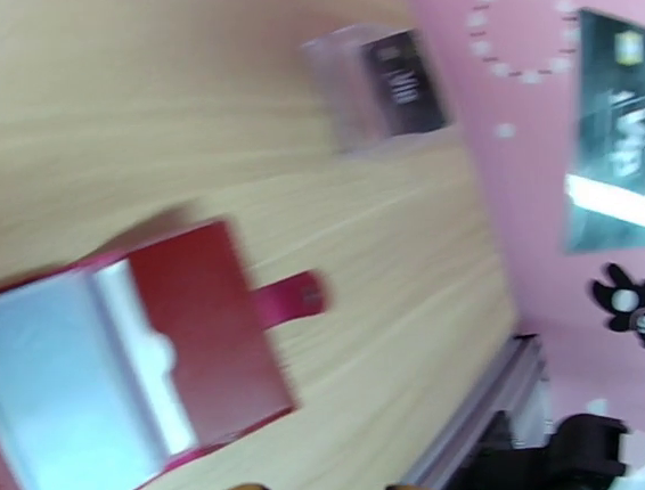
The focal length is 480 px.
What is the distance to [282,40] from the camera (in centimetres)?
35.3

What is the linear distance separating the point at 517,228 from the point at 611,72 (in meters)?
0.561

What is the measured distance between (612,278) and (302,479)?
546 mm

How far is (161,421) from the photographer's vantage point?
19.6 cm

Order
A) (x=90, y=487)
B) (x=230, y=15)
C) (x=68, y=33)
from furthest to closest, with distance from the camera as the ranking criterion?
(x=230, y=15) → (x=68, y=33) → (x=90, y=487)

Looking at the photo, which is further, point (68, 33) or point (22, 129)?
point (68, 33)

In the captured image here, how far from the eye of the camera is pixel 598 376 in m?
0.624

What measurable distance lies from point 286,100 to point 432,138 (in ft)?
0.796

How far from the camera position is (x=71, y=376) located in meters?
0.169

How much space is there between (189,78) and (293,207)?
0.108 m

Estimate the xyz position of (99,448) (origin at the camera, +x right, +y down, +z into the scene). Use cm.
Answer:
(-9.2, 8.3, 16.9)

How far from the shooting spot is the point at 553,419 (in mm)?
673

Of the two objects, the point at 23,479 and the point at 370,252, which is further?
the point at 370,252

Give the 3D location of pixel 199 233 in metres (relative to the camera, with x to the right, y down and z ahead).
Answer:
(-0.058, -0.006, 0.223)

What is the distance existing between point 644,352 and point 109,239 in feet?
2.316

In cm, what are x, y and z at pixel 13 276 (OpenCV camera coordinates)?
(-12.9, 1.2, 16.8)

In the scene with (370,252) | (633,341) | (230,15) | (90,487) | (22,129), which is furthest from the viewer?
(633,341)

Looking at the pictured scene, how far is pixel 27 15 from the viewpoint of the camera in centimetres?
19.0

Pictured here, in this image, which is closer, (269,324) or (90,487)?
(90,487)

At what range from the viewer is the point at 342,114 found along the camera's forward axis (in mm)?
390

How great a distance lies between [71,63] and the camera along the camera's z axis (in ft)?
0.685

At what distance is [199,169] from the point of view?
0.861 feet

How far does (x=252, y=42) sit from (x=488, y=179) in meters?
0.456
